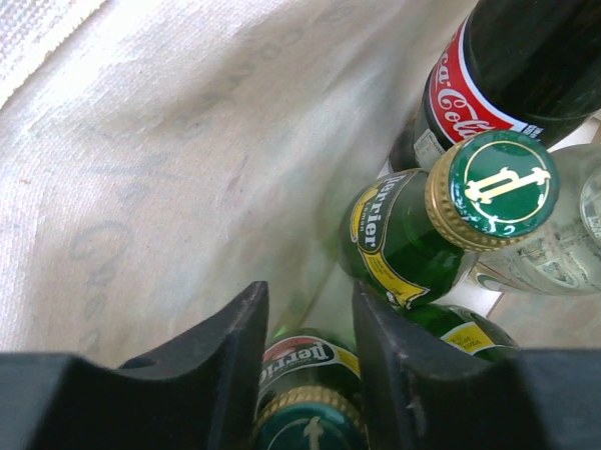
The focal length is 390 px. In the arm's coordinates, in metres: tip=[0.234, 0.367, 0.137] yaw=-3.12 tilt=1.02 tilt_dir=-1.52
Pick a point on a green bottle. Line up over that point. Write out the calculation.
Green bottle: pixel (308, 437)
Spot straight below the gripper: (318, 296)
Error right in the picture: about 0.001 m
Error up in the picture: about -0.040 m
Picture right, in the arm's axes = (cos(yaw), sin(yaw)) = (cos(-3.12), sin(-3.12)) = (-1.000, -0.022)
Picture up, in the arm's axes = (-sin(yaw), cos(yaw)) = (0.022, -1.000)
Move = error right * picture right + error up * picture up = 0.001 * (-1.000, -0.022) + (-0.040) * (0.022, -1.000) = (-0.002, 0.040) m
Target = tip + move = (0.234, 0.367) + (-0.002, 0.040) = (0.232, 0.407) m
Distance to move = sqrt((-0.002)^2 + 0.040^2) = 0.040 m
Lined up already (within 0.02 m)? 0.040 >= 0.02, so no
